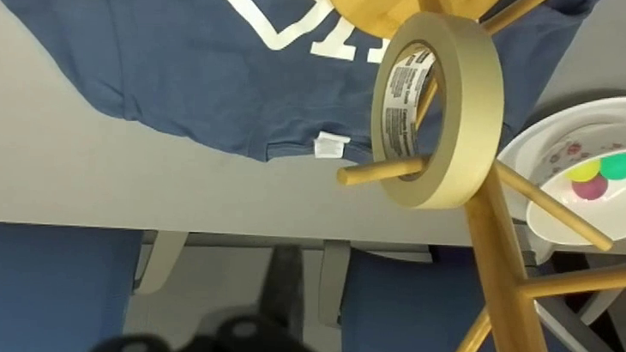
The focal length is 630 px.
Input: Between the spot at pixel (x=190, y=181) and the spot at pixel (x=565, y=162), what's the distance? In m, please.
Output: roughly 0.408 m
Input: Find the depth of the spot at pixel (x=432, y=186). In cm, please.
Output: roughly 32.9 cm
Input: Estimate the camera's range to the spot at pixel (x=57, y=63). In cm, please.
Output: roughly 58.7 cm
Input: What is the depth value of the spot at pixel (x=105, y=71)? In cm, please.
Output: roughly 59.4 cm
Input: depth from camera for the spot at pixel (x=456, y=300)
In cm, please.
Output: roughly 111.1 cm
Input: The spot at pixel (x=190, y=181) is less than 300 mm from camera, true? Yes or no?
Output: no
